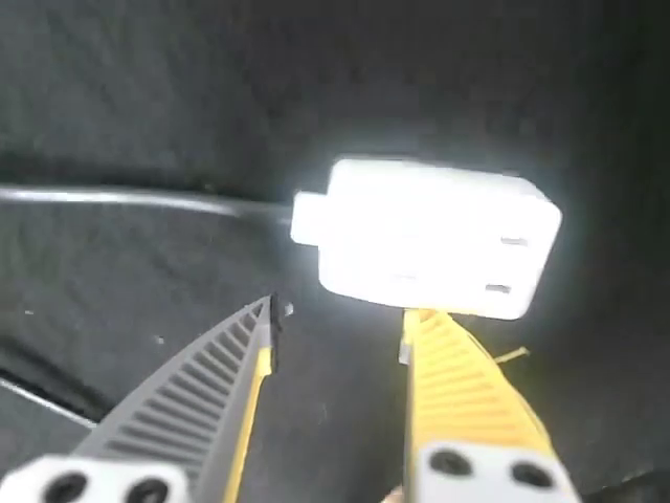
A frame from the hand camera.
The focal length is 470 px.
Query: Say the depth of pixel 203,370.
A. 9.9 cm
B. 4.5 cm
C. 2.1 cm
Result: A.
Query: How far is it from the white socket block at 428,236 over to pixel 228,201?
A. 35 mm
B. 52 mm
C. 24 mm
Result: B.
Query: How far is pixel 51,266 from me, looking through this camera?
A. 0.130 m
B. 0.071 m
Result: A.
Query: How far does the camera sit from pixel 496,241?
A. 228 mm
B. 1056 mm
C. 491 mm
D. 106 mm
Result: D.
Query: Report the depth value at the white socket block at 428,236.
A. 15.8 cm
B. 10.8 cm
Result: B.
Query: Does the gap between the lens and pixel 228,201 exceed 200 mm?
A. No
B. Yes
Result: A.
